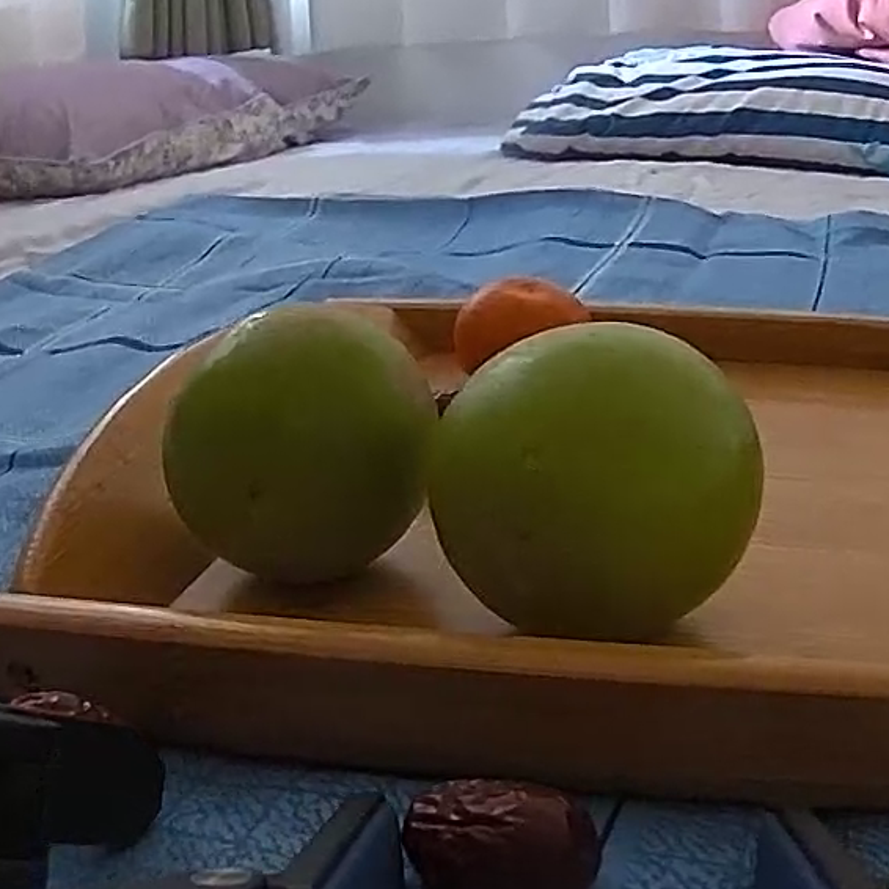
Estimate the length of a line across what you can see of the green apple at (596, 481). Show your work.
Physical size ≈ 5.9 cm
Endpoints: (431, 481), (762, 481)
Size in the image = 762 − 431 = 331 px
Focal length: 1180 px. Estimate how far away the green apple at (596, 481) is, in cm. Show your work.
Distance = focal length × physical size ÷ size in the image = 1180 × 5.9 ÷ 331 = 21.0 cm
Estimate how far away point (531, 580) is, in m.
0.20
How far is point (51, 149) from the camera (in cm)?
117.1
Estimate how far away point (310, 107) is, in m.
1.57
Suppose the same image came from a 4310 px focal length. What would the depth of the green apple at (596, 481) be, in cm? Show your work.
Distance = focal length × physical size ÷ size in the image = 4310 × 5.9 ÷ 331 = 76.8 cm
